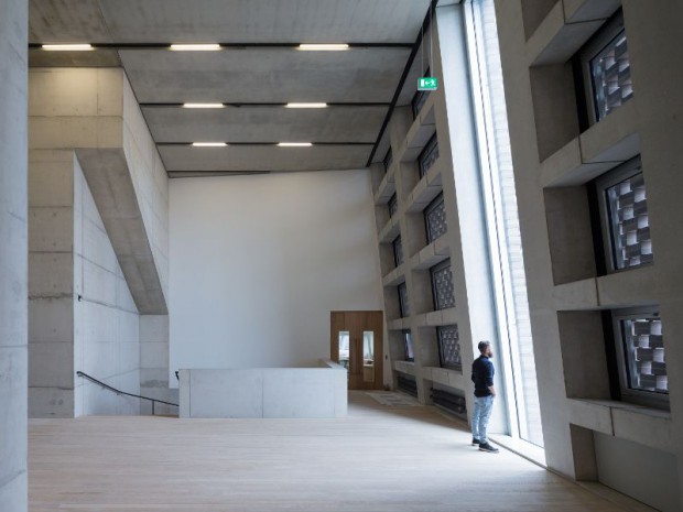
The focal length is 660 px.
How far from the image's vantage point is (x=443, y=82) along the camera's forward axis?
1111 centimetres

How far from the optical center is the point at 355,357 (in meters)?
20.2

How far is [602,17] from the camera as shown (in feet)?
21.4

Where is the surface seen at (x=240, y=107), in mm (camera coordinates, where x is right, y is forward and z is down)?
(-2353, 15391, -3472)

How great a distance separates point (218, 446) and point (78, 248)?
625 cm

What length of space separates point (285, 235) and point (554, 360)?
13724 millimetres

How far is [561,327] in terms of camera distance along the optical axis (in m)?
7.26

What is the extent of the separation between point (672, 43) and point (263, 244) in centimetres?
1637

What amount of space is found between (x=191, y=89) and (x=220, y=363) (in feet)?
29.0

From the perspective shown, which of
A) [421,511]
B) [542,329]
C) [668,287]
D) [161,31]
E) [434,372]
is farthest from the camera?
[434,372]

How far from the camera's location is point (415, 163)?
51.5 feet

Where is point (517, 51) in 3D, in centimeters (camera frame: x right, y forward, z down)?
(211, 791, -246)

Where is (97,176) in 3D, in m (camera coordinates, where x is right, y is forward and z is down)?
(-5.37, 14.52, -1.75)

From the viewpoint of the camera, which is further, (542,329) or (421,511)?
(542,329)

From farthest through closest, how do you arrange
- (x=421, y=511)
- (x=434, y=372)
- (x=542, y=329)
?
1. (x=434, y=372)
2. (x=542, y=329)
3. (x=421, y=511)

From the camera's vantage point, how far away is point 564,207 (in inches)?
292

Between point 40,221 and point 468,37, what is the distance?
9.14 meters

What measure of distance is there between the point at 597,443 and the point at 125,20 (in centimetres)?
991

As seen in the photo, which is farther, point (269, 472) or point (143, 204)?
point (143, 204)

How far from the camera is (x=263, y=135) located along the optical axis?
1736cm

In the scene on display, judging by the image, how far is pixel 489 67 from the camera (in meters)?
10.8

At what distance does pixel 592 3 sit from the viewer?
6246 mm
